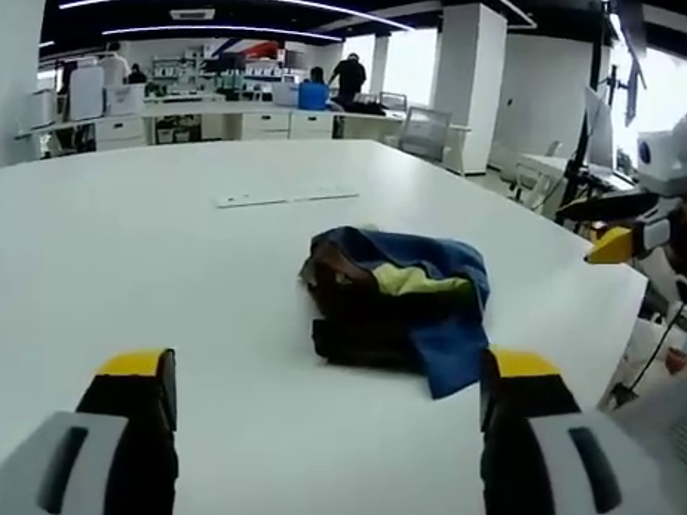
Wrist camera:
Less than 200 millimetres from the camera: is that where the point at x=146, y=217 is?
No
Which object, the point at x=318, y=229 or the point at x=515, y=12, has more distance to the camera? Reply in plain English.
Of the point at x=318, y=229 and the point at x=515, y=12, the more remote from the camera is the point at x=515, y=12.
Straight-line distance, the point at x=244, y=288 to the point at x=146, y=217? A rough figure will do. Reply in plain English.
The distance from the point at x=244, y=288 to the point at x=146, y=217 is 266 millimetres.
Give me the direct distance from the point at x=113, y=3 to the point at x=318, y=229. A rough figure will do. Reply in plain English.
The distance of the point at x=113, y=3 from the point at x=318, y=229 is about 6075 millimetres.
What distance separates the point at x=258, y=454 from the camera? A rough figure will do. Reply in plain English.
Measured from the camera, the point at x=258, y=454 is 181 millimetres away.
